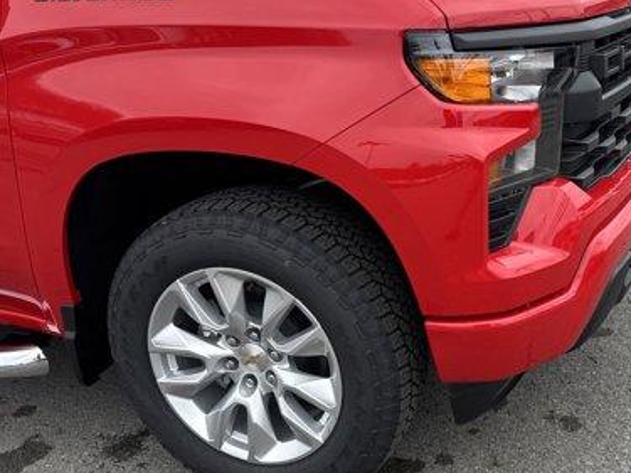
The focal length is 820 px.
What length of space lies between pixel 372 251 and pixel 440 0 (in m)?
0.63

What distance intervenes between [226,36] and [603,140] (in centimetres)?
105

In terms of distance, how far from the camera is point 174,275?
2206 mm

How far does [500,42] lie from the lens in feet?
6.10

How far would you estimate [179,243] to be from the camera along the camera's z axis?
2162mm

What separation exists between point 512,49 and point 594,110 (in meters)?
0.30

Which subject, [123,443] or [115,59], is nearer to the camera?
[115,59]

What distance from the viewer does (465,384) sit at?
80.9 inches

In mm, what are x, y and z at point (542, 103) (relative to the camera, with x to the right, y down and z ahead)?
(543, -319, 1910)

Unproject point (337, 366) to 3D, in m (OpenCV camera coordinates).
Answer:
(0.06, 0.33, 2.08)

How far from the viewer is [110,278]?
8.35ft

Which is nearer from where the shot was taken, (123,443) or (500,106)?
(500,106)

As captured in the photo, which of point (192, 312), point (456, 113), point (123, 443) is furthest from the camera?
point (123, 443)

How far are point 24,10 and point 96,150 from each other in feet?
1.34

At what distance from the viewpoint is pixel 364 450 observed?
2148 mm

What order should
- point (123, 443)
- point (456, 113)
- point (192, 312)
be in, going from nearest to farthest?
1. point (456, 113)
2. point (192, 312)
3. point (123, 443)

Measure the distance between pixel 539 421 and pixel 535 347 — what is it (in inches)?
28.2

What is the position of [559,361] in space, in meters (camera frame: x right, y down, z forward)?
(0.89, 0.46, 2.93)

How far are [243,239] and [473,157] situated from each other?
619 mm

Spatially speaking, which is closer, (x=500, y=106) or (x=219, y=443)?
(x=500, y=106)

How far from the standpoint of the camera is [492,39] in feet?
6.10

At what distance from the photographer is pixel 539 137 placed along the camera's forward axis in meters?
1.92

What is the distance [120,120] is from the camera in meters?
2.09
